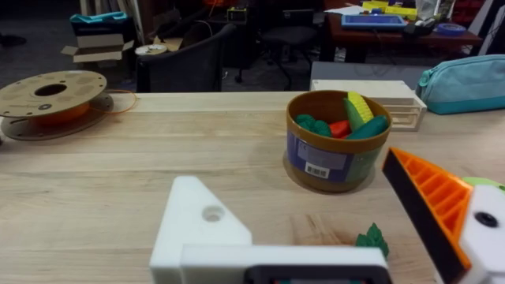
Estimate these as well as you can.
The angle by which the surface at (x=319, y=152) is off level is 86 deg.
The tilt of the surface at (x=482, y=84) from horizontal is 67 deg.
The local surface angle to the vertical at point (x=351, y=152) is 5 deg.
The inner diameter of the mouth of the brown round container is 0.129 m.
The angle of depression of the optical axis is 35 deg.
